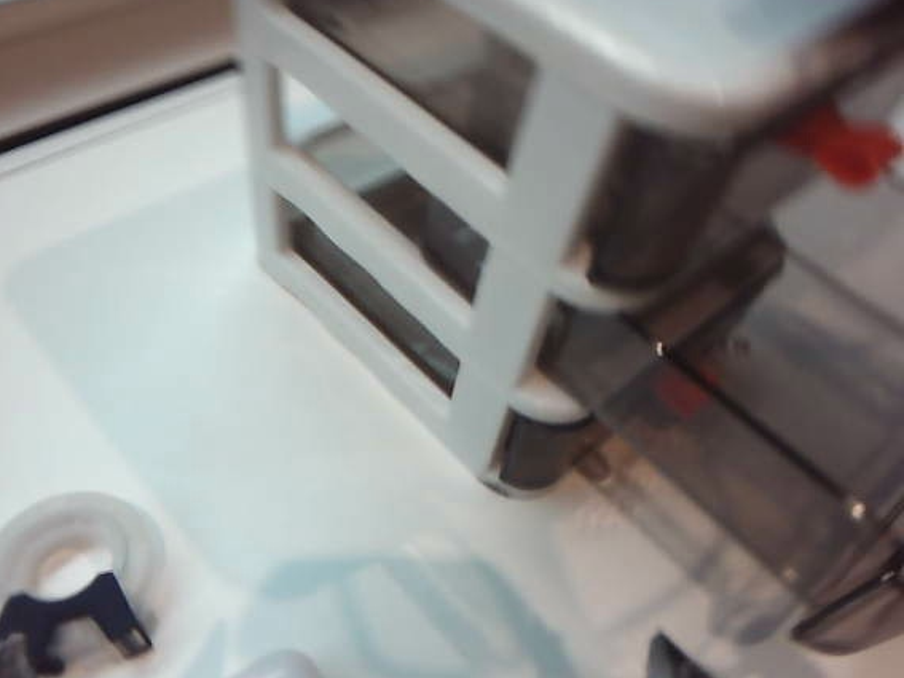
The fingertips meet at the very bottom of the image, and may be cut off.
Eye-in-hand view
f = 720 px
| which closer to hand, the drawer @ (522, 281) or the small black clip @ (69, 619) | drawer |
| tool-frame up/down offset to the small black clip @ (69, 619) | 81 mm down |
